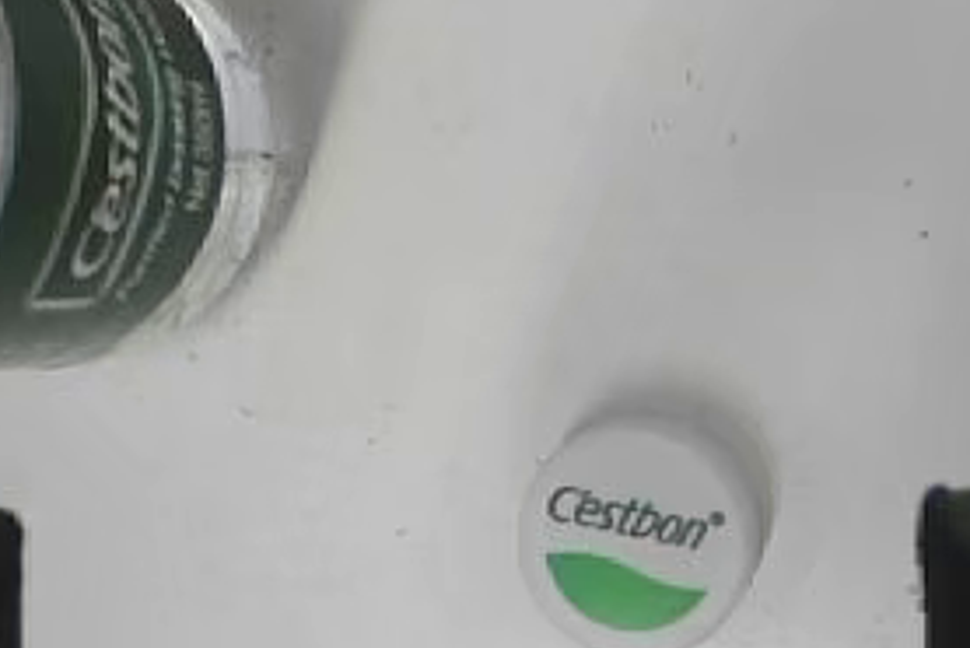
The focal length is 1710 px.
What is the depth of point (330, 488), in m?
0.252
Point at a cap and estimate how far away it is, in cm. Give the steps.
Position in the image: (653, 527)
Edge pixels: (575, 632), (709, 431)
Size in the image = √((709 - 575)² + (632 - 431)²) = 242 px
Actual size ≈ 3.2 cm
Distance from the camera = focal length × actual size / size in the image = 1710 × 3.2 / 242 = 22.6 cm
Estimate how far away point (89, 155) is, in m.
0.192
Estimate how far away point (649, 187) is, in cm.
23.8
